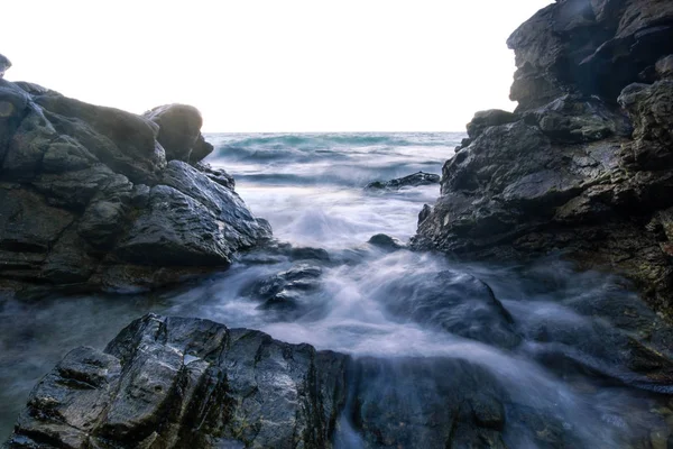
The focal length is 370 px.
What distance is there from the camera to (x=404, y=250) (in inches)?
274

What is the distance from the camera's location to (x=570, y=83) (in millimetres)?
6680

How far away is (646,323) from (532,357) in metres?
1.05

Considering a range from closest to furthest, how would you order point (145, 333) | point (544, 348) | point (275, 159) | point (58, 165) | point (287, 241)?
point (145, 333)
point (544, 348)
point (58, 165)
point (287, 241)
point (275, 159)

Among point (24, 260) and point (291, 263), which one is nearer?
point (24, 260)

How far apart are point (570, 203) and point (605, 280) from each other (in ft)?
3.47

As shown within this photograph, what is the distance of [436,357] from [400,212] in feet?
25.6

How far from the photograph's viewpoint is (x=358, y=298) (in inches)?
204

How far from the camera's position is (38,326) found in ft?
13.9

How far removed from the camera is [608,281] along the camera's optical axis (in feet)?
13.3

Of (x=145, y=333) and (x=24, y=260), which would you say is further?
(x=24, y=260)

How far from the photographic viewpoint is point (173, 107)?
8.16 metres

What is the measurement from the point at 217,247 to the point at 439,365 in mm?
3958

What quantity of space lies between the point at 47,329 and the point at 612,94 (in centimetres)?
850

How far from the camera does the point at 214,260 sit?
19.0ft

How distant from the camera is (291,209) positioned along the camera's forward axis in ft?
36.5

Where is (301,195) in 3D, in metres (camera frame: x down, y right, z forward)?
(-1.08, -1.34, 13.96)

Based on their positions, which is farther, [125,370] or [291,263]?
[291,263]

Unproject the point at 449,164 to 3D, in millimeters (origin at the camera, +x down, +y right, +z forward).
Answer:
(-1218, 2289, 7496)

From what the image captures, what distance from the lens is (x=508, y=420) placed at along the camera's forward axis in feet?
9.04

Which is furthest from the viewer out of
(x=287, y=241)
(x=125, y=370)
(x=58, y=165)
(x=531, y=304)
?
(x=287, y=241)

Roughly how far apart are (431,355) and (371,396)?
783mm

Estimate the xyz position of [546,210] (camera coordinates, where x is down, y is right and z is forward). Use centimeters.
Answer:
(-19, 282, 495)
